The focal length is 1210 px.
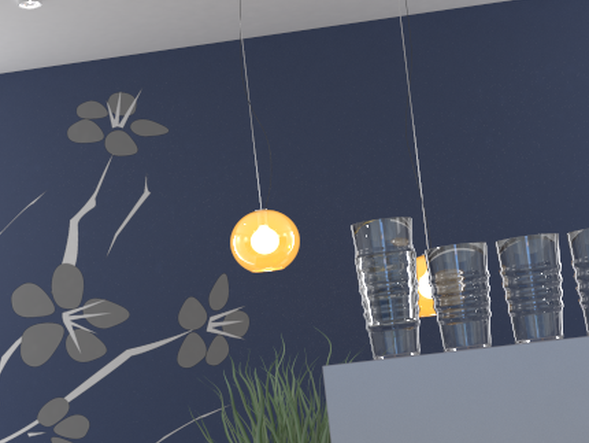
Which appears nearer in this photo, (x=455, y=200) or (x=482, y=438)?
(x=482, y=438)

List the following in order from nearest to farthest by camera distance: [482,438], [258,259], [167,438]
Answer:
[482,438], [258,259], [167,438]

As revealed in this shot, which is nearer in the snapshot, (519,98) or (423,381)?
(423,381)

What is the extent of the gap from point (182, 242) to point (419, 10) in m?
2.09

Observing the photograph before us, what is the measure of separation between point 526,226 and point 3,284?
3.38 metres

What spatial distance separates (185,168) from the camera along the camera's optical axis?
25.9ft

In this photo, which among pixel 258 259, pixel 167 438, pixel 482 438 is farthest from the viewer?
pixel 167 438

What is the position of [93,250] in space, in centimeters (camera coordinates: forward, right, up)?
(787, -131, -19)

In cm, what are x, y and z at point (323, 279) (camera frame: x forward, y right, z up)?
(776, 19, -37)

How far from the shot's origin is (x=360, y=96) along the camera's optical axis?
25.9ft

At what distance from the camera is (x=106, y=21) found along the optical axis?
725 cm

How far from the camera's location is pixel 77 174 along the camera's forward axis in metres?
7.94

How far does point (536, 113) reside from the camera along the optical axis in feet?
25.6

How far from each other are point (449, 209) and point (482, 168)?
12.9 inches

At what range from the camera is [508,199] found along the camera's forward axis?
7.75 meters

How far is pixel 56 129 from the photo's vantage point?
26.2 feet

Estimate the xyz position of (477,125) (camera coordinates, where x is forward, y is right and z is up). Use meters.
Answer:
(7.82, 1.15, 0.60)

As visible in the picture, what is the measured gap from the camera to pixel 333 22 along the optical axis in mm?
7885

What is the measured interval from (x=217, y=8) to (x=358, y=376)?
613cm

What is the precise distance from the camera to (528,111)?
7813mm

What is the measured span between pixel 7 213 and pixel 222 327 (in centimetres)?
161

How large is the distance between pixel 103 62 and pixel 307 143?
1447 mm

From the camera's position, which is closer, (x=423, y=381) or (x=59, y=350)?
(x=423, y=381)
